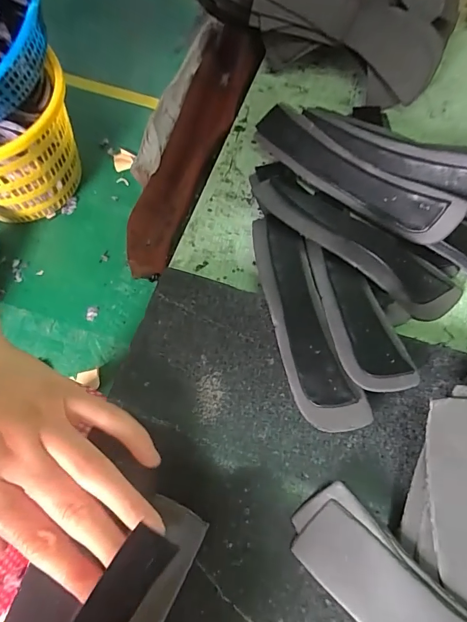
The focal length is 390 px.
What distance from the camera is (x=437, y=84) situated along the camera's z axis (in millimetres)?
385

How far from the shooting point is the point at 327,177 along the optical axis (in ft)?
1.05

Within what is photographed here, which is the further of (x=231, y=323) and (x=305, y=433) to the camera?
(x=231, y=323)

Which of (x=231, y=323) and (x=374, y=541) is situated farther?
(x=231, y=323)

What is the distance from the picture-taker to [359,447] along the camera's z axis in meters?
0.22

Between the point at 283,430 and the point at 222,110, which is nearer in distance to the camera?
the point at 283,430

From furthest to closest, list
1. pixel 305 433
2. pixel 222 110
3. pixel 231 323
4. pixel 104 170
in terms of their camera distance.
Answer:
pixel 104 170
pixel 222 110
pixel 231 323
pixel 305 433

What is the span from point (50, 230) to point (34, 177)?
17.6cm

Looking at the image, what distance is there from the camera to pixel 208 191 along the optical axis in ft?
1.10

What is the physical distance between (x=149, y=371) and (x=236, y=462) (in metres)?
0.08

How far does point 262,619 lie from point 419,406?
150 mm

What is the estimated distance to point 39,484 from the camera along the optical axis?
17.9cm

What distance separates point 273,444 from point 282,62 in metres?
0.35

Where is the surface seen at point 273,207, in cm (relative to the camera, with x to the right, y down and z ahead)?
(3.2, -7.6, 30.8)

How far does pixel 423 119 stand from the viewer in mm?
368

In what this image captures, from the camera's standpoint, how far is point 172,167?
371mm

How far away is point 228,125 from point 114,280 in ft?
2.77

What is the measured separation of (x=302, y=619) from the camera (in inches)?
7.23

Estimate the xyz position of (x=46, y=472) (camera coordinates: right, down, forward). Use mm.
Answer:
(-91, 81, 182)

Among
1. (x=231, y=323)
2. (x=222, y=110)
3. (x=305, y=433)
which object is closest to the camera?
(x=305, y=433)

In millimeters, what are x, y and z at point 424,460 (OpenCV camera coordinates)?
(104, 83, 201)

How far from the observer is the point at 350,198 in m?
0.32

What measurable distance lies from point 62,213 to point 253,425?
120.9cm
